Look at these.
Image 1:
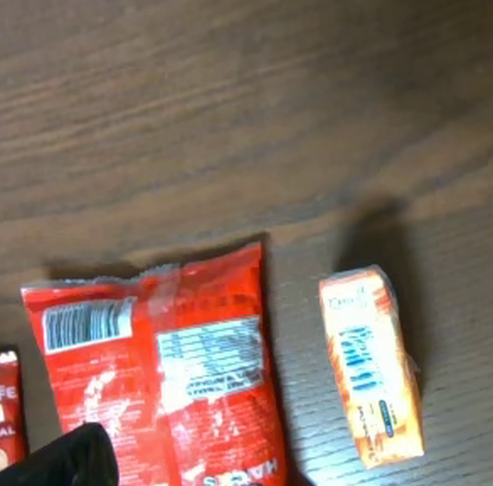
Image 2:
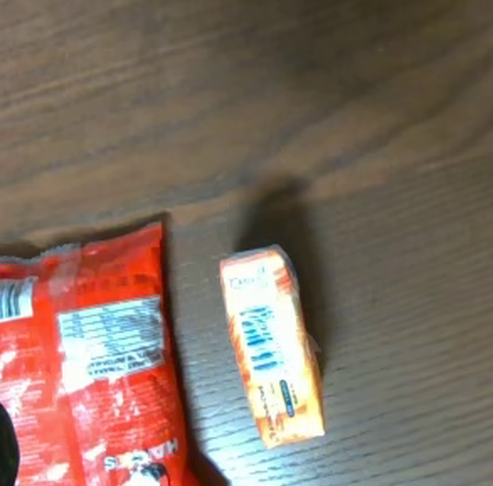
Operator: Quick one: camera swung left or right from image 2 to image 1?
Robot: left
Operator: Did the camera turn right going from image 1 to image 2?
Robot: yes
